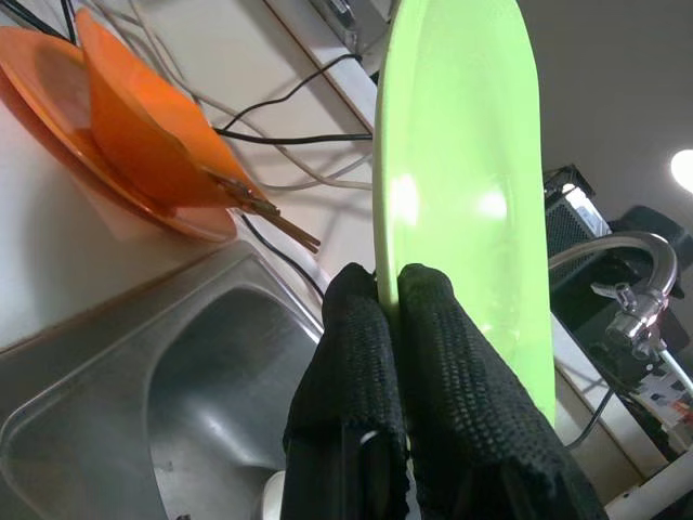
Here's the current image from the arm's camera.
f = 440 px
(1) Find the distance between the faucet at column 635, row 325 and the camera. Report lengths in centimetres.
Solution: 34.0 cm.
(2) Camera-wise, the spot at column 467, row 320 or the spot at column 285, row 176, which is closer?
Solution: The spot at column 467, row 320, it seems.
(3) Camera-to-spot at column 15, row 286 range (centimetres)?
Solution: Close to 17.5 cm.
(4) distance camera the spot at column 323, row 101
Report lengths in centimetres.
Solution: Somewhere near 55.9 cm.
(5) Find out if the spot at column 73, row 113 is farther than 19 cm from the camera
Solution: Yes
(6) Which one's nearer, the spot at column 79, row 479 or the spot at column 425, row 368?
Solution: That's the spot at column 425, row 368.
